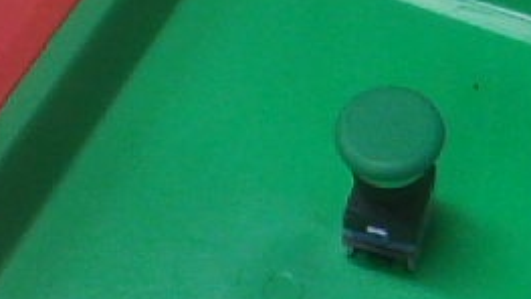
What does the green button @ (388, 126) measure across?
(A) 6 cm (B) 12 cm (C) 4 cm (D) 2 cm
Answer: (C)
